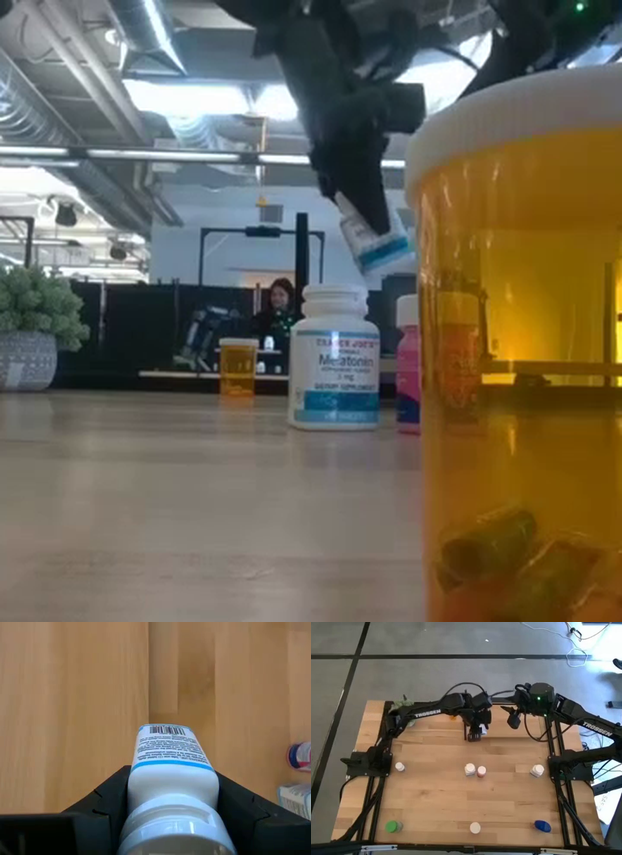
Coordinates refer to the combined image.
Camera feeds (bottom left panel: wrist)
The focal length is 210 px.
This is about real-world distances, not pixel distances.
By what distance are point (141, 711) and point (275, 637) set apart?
0.206 meters

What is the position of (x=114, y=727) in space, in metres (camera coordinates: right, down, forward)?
(-0.044, -0.012, 0.222)

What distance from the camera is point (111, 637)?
0.763ft

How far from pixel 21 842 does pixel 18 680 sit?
25.6cm

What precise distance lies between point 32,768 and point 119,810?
0.206 metres

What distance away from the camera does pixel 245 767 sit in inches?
10.35

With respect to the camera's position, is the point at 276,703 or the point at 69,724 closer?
the point at 69,724

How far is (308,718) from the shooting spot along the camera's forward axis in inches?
10.52

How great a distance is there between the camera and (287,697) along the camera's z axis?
26.9cm

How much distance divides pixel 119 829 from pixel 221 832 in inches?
1.20

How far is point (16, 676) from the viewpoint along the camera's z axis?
0.773 feet

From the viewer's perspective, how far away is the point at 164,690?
0.885 ft

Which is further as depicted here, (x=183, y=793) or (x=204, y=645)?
(x=204, y=645)

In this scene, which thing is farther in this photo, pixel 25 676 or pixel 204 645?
pixel 204 645

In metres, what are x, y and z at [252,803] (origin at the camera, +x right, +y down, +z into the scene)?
(0.030, 0.020, 0.066)

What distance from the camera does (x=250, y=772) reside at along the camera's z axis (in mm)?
262

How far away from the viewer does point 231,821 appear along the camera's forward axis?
6.9 cm

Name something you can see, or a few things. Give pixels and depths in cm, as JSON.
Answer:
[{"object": "cap", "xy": [176, 832], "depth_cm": 6.1}, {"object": "blue-edged label", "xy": [168, 747], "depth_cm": 10.1}]
